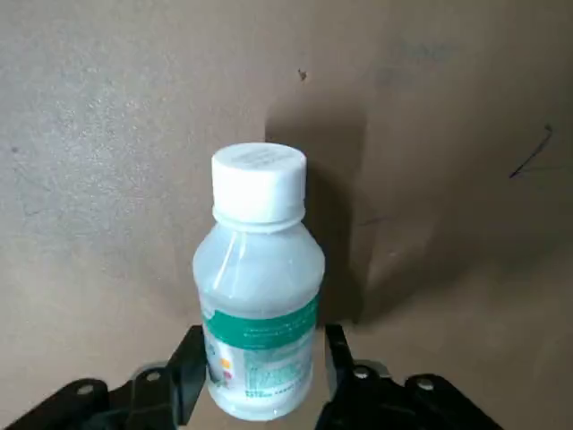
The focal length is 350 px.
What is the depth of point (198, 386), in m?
0.132
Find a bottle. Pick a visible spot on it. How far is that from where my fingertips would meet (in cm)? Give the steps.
Where the fingertips would meet: at (268, 338), depth ≈ 15.6 cm
Bottle: at (260, 263), depth ≈ 10.4 cm
Ahead = object depth - fingertip depth = 10.4 - 15.6 = -5.2 cm
Right of the fingertips ≈ 0.0 cm
Down from the fingertips ≈ -4.0 cm
Total distance = √(ahead² + right² + down²) = √((-5.2)² + 0.0² + (-4.0)²) = 6.6 cm
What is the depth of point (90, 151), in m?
0.133
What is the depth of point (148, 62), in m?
0.117
